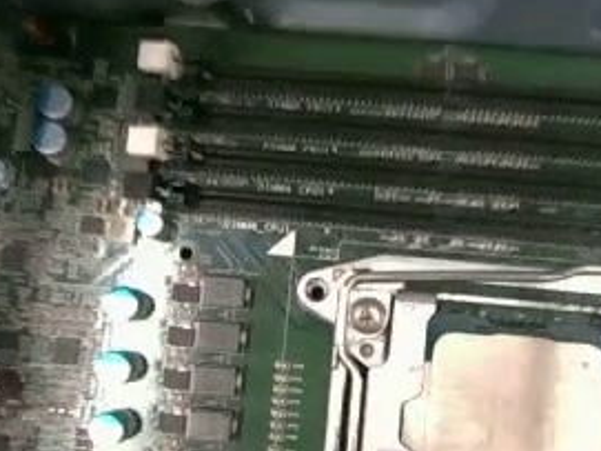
### Guess how far the surface at <469, 194> is from the lens. In m, please. Leave out the unit.
0.21

### Tell me the distance from the viewpoint to the surface at <342, 194>. In m, please. Leave out the unit.
0.21

### How much distance separates the camera from the surface at <185, 305> (m)? Leave out the unit.
0.21

### Looking at this photo, what's the depth of the surface at <464, 65> (m)? Leave out the unit.
0.22

